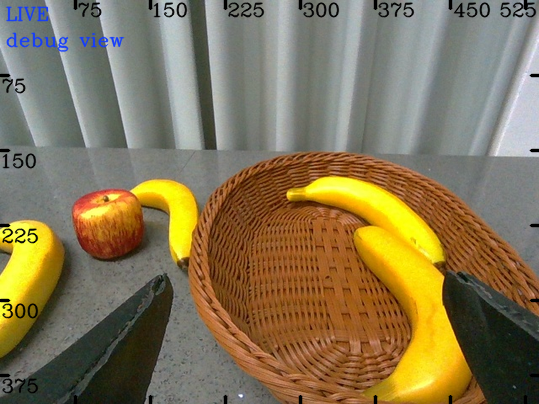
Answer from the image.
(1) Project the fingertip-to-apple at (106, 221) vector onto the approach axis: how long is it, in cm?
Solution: 20.3cm
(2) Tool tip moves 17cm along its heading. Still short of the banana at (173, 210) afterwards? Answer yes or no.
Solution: yes
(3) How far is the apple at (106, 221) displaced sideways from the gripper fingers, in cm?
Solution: 17.2cm left
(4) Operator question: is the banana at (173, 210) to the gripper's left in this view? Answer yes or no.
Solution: yes
